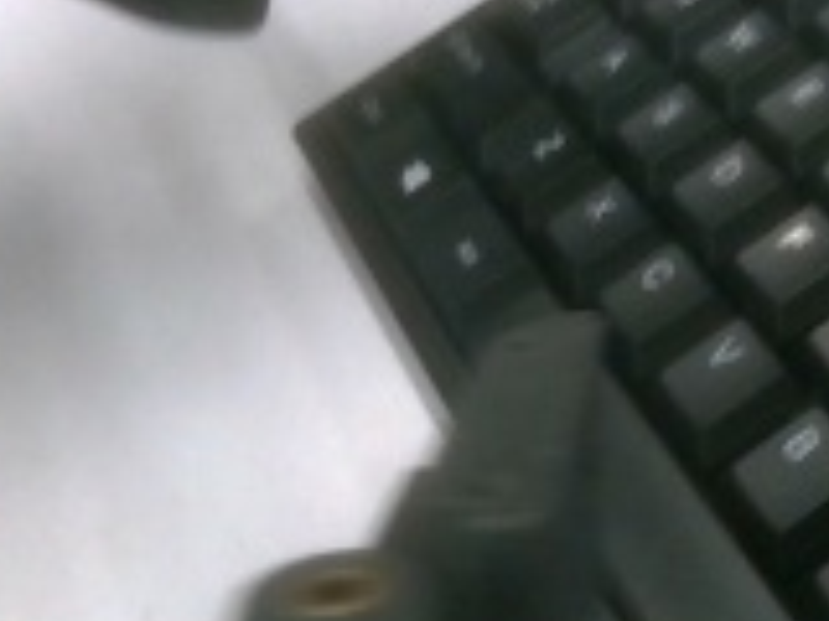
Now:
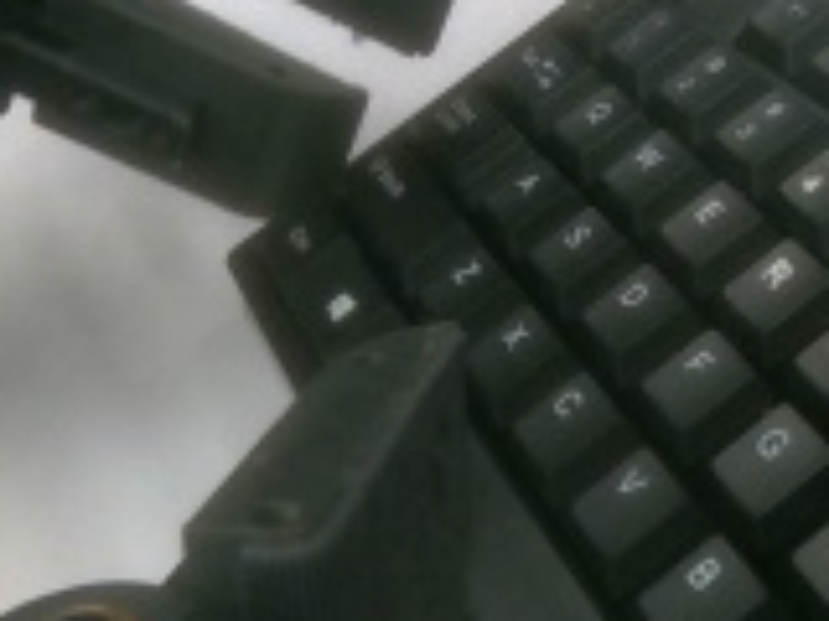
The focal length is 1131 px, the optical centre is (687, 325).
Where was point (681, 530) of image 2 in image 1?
[778, 400]
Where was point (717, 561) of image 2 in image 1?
[816, 431]
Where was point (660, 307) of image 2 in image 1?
[755, 185]
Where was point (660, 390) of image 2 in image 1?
[755, 265]
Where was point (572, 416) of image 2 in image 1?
[661, 288]
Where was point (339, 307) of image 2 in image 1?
[413, 178]
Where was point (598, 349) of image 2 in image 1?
[689, 224]
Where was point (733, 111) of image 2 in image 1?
out of view
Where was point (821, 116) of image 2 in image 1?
out of view
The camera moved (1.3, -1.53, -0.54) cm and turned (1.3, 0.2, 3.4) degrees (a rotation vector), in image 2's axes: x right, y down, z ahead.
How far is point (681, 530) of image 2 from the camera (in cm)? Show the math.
Same point in image 1: (778, 400)
Lens distortion: small
Without the rotation = (778, 400) rotated by (-1.3, -0.2, -3.4) degrees = (779, 420)
Disparity in y = 420 - 530 = -110 px
Pixels from centre = 420 - 325 = 95 px
Depth = (focal length * move down - pixels from centre * move ahead) / disparity = (1131 * (-1.53) - 95 * (-0.54)) / (-110) = (-1730.43 - (-51.3)) / (-110) = -1679.13 / (-110) = 15.3 cm
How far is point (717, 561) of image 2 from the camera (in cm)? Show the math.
Same point in image 1: (816, 431)
Lens distortion: small
Without the rotation = (816, 431) rotated by (-1.3, -0.2, -3.4) degrees = (819, 449)
Disparity in y = 449 - 561 = -112 px
Pixels from centre = 449 - 325 = 124 px
Depth = (focal length * move down - pixels from centre * move ahead) / disparity = (1131 * (-1.53) - 124 * (-0.54)) / (-112) = (-1730.43 - (-66.96)) / (-112) = -1663.47 / (-112) = 14.9 cm
